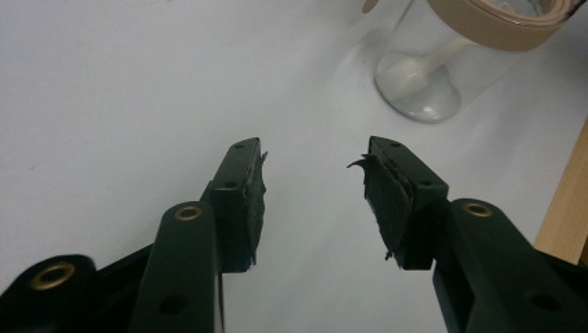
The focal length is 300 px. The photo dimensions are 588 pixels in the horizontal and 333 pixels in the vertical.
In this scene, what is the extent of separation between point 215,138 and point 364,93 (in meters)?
0.119

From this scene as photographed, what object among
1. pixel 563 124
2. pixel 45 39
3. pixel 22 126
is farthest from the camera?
pixel 563 124

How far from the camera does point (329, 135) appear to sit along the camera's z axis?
0.704 ft

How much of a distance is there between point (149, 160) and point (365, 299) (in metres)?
0.154

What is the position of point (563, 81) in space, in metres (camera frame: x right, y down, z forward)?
(0.253, -0.080, 0.280)

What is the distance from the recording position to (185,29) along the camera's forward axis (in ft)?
0.763

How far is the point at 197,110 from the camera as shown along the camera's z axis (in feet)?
0.675

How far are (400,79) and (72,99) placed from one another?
0.223m

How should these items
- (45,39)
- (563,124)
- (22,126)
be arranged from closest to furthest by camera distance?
(22,126), (45,39), (563,124)

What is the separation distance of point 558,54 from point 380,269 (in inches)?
11.55

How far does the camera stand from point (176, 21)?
23.5 centimetres

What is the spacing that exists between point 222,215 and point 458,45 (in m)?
0.165

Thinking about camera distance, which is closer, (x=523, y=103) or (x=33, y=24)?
(x=33, y=24)

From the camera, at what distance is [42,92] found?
0.633 ft

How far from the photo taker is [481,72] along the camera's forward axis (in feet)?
0.596

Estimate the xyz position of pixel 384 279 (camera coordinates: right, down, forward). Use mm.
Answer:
(54, 67, 179)

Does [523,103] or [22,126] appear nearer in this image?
[22,126]

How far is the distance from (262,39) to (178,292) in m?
0.226

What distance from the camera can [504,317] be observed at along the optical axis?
0.158 feet

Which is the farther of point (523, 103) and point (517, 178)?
point (523, 103)

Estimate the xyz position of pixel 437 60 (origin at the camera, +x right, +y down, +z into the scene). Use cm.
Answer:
(9.0, -6.7, 18.8)

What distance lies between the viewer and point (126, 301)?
0.064m

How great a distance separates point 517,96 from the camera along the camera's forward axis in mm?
262
